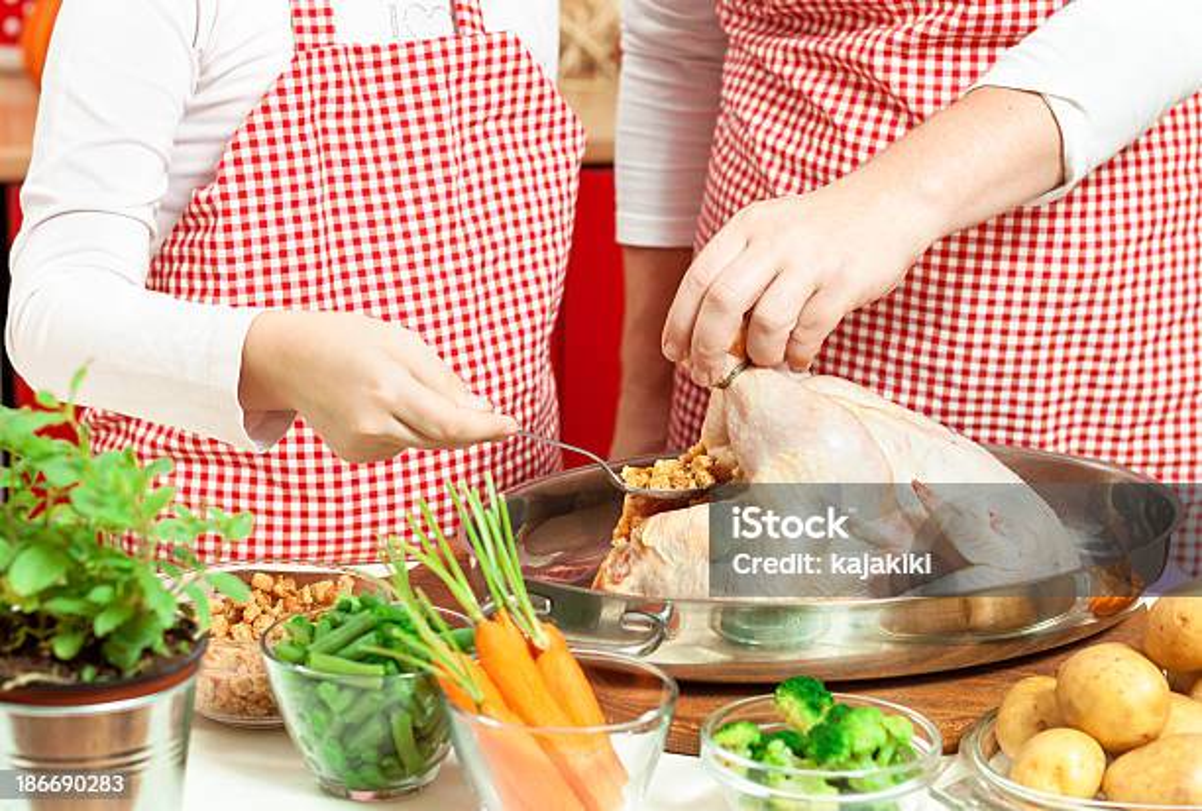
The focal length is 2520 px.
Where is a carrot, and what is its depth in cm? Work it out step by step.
Location: (576, 694)
Edge pixels: (543, 623), (625, 784)
Span in the image = sqrt((625 - 543)^2 + (784 - 623)^2) = 181 px
True span ≈ 9.8 cm
Distance = focal length * true span / span in the image = 2520 * 9.8 / 181 = 136.4 cm
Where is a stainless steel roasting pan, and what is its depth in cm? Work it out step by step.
Location: (849, 625)
Edge pixels: (543, 601), (1161, 572)
Span in the image = sqrt((1161 - 543)^2 + (601 - 572)^2) = 619 px
True span ≈ 37.8 cm
Distance = focal length * true span / span in the image = 2520 * 37.8 / 619 = 153.9 cm
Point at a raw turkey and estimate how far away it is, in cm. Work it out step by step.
Location: (859, 468)
Edge pixels: (631, 499), (1055, 515)
Span in the image = sqrt((1055 - 631)^2 + (515 - 499)^2) = 424 px
True span ≈ 27.3 cm
Distance = focal length * true span / span in the image = 2520 * 27.3 / 424 = 162.3 cm
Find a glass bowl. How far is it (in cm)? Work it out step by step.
Location: (240, 639)
Edge pixels: (205, 715), (317, 564)
Span in the image = sqrt((317 - 205)^2 + (715 - 564)^2) = 188 px
True span ≈ 10.9 cm
Distance = focal length * true span / span in the image = 2520 * 10.9 / 188 = 146.1 cm
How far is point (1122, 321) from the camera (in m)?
1.933
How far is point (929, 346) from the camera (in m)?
1.947
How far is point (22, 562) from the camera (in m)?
1.207
